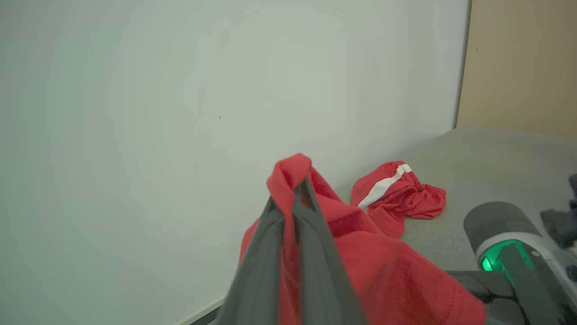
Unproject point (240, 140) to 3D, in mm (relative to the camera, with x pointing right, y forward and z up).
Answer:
(-127, 591, 60)

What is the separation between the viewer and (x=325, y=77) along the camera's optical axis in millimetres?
711

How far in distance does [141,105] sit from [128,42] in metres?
0.118

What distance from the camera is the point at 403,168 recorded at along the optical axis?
20.04 inches

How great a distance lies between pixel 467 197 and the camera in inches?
20.14

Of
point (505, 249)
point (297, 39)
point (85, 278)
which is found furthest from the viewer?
point (297, 39)

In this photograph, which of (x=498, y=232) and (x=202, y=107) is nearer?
(x=498, y=232)

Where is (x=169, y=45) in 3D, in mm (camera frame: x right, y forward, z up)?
(-246, 451, 241)

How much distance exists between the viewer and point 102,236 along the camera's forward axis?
45.0 cm

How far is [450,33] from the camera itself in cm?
109.5

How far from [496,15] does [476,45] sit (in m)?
0.134

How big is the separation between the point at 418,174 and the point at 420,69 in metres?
0.653

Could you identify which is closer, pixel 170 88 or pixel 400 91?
pixel 170 88

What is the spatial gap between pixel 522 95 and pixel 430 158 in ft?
2.048

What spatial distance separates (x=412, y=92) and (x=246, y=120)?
85.7cm

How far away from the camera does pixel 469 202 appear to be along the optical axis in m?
0.493

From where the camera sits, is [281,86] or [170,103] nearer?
[170,103]

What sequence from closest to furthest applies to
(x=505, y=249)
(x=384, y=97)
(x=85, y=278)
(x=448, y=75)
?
(x=505, y=249) < (x=85, y=278) < (x=384, y=97) < (x=448, y=75)

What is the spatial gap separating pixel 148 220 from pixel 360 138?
2.515ft

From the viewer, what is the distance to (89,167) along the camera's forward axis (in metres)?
0.418

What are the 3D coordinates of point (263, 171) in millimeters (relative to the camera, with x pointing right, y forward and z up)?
(-72, 653, -27)

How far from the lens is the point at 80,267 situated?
1.423 feet

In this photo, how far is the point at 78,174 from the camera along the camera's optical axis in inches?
16.12
